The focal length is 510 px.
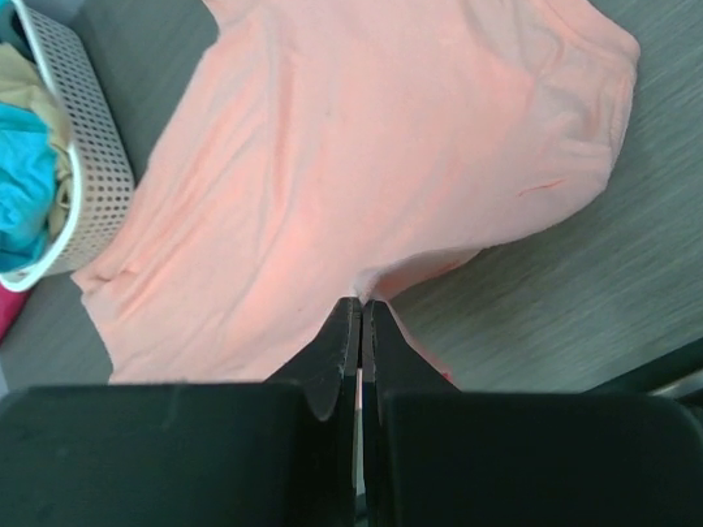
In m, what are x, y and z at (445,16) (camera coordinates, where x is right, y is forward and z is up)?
(0.075, 0.393, 0.196)

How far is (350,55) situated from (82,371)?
569 millimetres

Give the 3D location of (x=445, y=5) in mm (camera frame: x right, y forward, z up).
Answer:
(75, 392, 204)

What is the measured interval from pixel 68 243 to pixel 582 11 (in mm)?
562

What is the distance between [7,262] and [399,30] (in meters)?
0.487

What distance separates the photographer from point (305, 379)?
0.283 feet

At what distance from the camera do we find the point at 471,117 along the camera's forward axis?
38.5cm

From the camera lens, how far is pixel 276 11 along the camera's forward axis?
490 mm

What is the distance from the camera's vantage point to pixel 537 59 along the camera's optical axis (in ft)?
1.167

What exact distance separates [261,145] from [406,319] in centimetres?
23.0

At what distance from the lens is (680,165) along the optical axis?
31.1cm

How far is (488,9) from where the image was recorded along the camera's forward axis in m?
0.373

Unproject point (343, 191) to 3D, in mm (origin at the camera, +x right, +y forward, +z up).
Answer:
(-7, 455, 64)

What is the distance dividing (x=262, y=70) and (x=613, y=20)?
320 millimetres

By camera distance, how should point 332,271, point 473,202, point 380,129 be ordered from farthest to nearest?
point 332,271
point 380,129
point 473,202

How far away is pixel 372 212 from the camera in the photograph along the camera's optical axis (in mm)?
440

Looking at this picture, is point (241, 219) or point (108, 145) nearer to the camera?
point (241, 219)

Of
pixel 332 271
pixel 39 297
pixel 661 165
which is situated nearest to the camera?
pixel 661 165

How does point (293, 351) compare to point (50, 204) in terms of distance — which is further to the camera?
point (50, 204)

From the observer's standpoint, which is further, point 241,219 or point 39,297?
point 39,297

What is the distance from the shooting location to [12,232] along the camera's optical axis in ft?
1.817

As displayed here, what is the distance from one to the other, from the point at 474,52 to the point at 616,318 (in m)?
0.221

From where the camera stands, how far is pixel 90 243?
2.048ft
